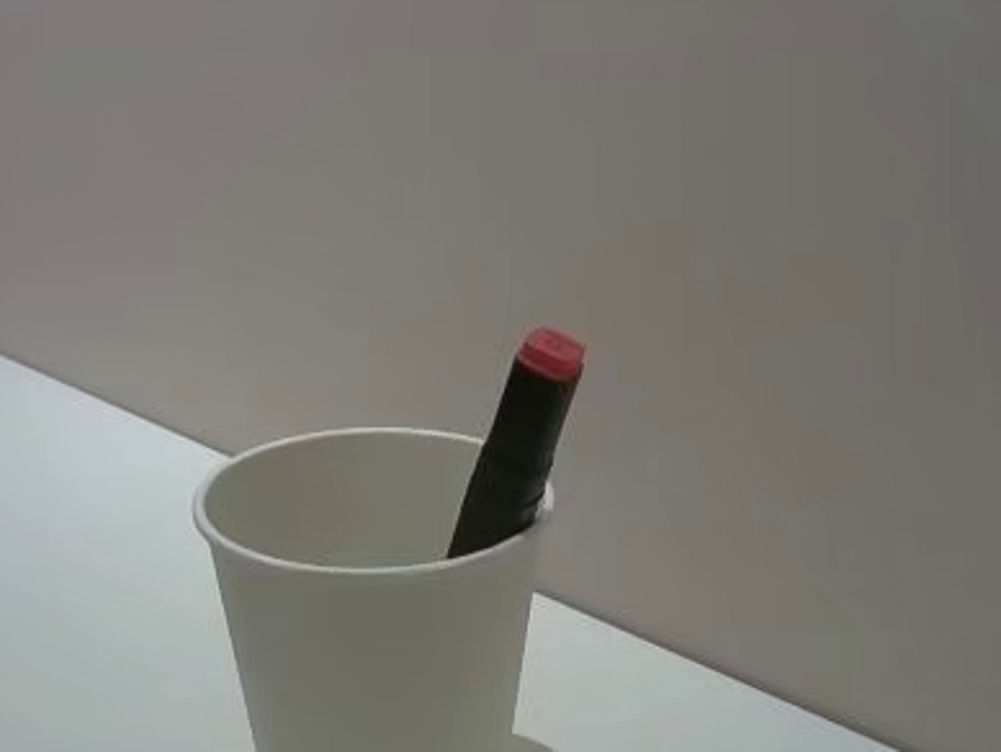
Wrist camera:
How wide is the pen at pixel x=515, y=457 where the fingers would close on it?
Answer: 1.5 cm
how long is the pen at pixel x=515, y=457
A. 5.2 cm
B. 2.4 cm
Answer: A
What is the depth value of the white paper cup?
A. 22.4 cm
B. 34.1 cm
Answer: A
